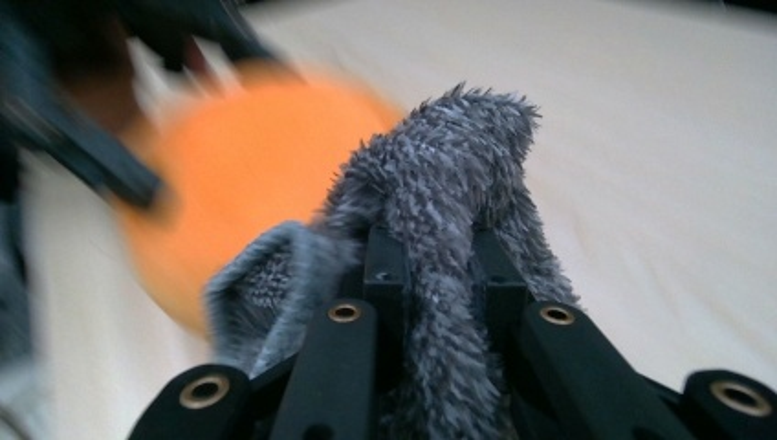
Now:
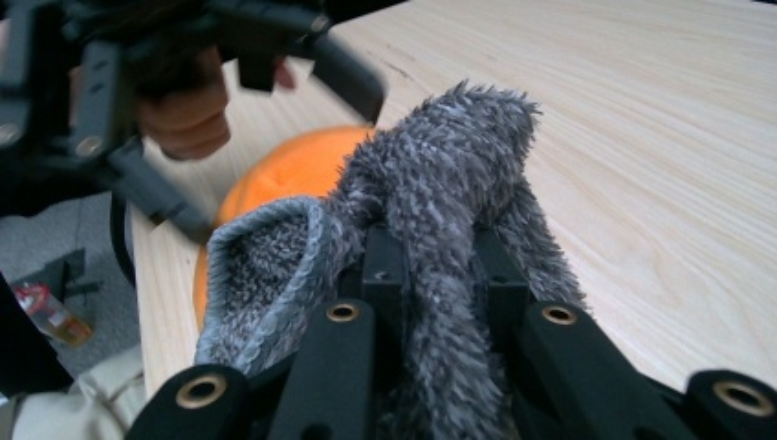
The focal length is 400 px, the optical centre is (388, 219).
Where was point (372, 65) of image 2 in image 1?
[301, 42]
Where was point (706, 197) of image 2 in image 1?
[615, 160]
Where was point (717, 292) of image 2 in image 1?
[624, 243]
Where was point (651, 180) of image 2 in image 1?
[568, 147]
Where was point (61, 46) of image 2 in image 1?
out of view
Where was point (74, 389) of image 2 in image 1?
out of view
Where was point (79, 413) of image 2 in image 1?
out of view
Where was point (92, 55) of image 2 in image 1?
out of view
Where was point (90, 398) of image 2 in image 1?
out of view
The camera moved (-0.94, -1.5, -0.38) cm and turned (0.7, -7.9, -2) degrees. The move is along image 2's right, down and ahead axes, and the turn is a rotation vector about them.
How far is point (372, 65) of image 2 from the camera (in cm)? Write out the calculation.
Match in image 1: (301, 42)
Lens distortion: small
With the camera's turn undone = (301, 42) rotated by (-0.7, 7.9, 2) degrees = (364, 49)
Parallax in y = 49 − 65 = -16 px
Pixels from centre = 49 − 219 = -170 px
Depth = (focal length × move down − pixels from centre × move ahead) / parallax = (400 × (-1.5) − (-170) × (-0.38)) / (-16) = (-600 − 64.6) / (-16) = -664.6 / (-16) = 41.5 cm
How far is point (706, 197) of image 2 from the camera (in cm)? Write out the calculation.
Match in image 1: (615, 160)
Lens distortion: small
With the camera's turn undone = (615, 160) rotated by (-0.7, 7.9, 2) degrees = (696, 169)
Parallax in y = 169 − 197 = -28 px
Pixels from centre = 169 − 219 = -50 px
Depth = (focal length × move down − pixels from centre × move ahead) / parallax = (400 × (-1.5) − (-50) × (-0.38)) / (-28) = (-600 − 19) / (-28) = -619 / (-28) = 22.1 cm
